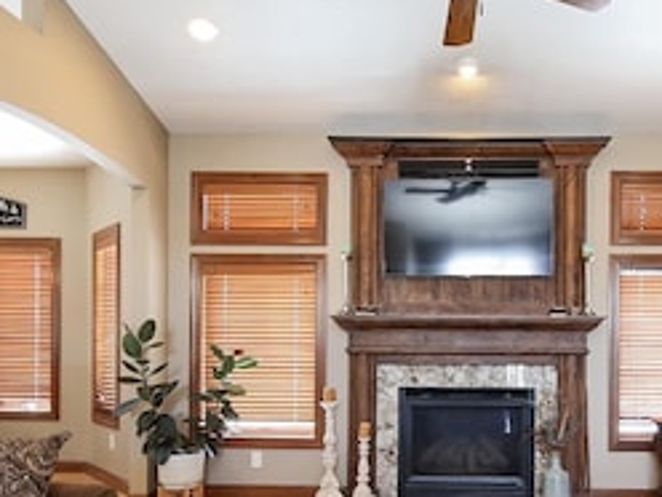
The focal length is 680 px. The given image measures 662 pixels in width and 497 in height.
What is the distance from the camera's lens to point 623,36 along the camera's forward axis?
4059mm

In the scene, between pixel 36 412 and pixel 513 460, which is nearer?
pixel 513 460

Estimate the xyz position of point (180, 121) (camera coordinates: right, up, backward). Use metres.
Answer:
(-1.03, 0.87, -5.49)

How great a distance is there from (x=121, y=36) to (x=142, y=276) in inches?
62.6

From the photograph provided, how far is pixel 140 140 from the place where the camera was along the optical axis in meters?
5.17

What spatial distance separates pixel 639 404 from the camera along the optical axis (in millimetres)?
4710

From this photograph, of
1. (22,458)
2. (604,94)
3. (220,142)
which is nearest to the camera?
(22,458)

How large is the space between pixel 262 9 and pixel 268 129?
1.33 metres

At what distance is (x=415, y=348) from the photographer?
193 inches

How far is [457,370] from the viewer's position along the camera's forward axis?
485cm

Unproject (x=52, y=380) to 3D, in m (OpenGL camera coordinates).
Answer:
(-2.38, -1.23, -6.44)

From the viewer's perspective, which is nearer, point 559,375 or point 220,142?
point 559,375

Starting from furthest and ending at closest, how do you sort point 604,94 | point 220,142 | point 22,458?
point 220,142, point 604,94, point 22,458

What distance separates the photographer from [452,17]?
9.88 feet

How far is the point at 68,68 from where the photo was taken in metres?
4.32

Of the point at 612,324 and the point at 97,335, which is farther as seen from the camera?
the point at 97,335

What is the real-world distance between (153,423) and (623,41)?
3.96 m

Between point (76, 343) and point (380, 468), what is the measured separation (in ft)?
10.2

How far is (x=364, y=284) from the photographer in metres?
5.12

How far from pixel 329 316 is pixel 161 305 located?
4.05 ft

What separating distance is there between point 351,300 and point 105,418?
240 centimetres

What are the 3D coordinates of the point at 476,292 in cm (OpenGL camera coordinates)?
(110, -34, -495)

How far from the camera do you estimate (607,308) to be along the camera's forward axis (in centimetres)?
483
